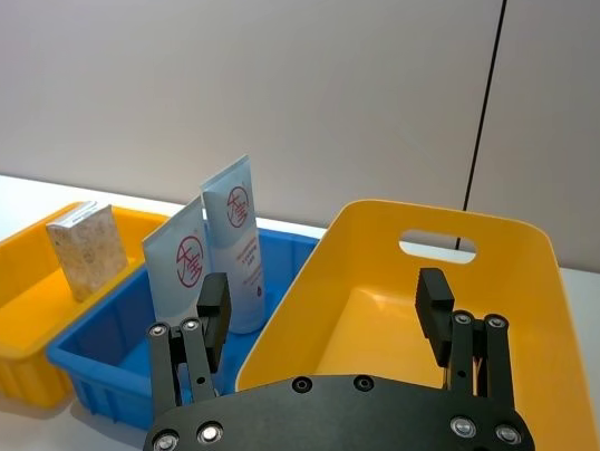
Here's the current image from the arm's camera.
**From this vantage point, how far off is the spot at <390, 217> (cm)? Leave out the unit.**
46.1

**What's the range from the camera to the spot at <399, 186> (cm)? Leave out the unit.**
60.4

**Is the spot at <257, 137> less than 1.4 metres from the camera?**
Yes.

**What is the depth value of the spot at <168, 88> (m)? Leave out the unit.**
0.640

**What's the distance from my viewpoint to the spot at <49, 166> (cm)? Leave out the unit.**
78.5

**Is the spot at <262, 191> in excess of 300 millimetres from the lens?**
Yes.

